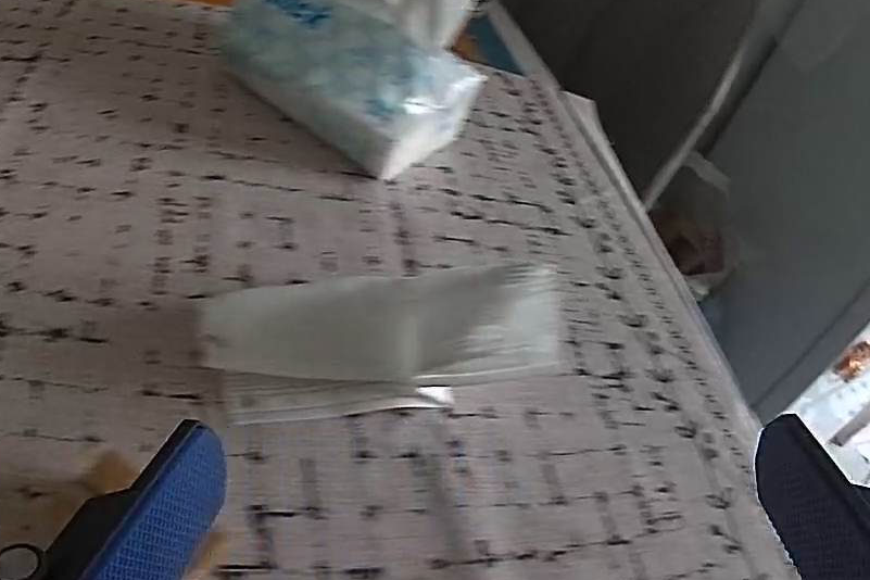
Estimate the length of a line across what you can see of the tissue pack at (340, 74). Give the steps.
Actual span ≈ 7.7 cm
Edges: (306, 127), (379, 16)
Span in pixels = √((379 - 306)² + (127 - 16)²) = 133 px
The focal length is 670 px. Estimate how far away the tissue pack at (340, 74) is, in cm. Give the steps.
Distance = focal length · actual span / span in pixels = 670 · 7.7 / 133 = 38.8 cm
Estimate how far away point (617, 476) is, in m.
0.284
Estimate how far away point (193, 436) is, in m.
0.099
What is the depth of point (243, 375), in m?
0.246
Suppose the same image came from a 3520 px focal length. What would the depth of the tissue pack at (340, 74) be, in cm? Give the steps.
Distance = focal length · actual span / span in pixels = 3520 · 7.7 / 133 = 203.8 cm
